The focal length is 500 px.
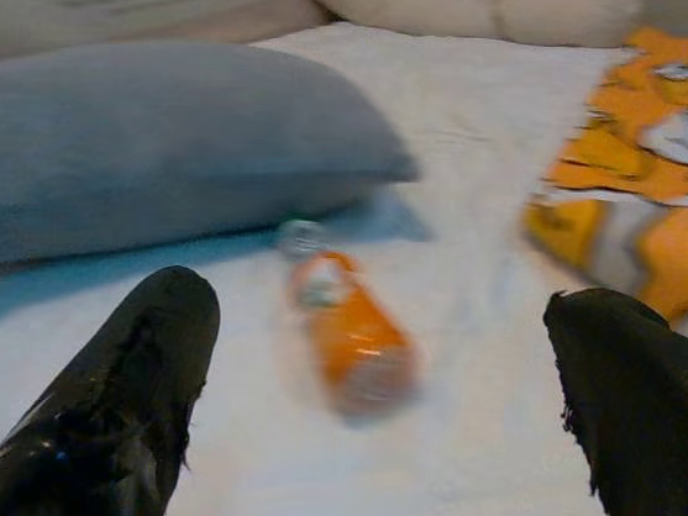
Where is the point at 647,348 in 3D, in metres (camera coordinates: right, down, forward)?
(0.044, 0.013, 0.073)

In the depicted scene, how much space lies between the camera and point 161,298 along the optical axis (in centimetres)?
8.3

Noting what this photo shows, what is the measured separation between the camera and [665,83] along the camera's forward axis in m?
0.76

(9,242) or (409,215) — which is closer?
(9,242)

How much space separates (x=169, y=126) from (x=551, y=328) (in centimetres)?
32.8

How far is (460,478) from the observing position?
0.855 ft

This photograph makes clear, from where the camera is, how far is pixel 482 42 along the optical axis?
3.310 feet

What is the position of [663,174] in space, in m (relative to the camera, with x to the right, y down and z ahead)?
(0.329, -0.086, 0.513)

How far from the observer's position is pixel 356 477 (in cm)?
26.5

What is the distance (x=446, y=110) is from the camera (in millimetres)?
711

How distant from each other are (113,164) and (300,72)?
0.554 feet

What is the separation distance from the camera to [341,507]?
0.25 meters

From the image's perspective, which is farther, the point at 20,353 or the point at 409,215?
the point at 409,215

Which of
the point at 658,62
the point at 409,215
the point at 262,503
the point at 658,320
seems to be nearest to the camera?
the point at 658,320

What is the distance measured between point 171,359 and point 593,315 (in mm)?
71

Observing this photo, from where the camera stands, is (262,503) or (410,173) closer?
(262,503)

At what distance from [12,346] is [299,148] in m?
0.25

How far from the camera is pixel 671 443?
0.217ft

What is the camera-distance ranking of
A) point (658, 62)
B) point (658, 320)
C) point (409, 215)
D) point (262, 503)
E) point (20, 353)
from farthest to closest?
1. point (658, 62)
2. point (409, 215)
3. point (20, 353)
4. point (262, 503)
5. point (658, 320)

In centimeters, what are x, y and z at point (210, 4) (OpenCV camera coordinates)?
(-27.2, -51.7, 101.9)

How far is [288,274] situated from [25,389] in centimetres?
19.5

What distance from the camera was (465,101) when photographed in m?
0.74

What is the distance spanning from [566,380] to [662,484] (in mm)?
28
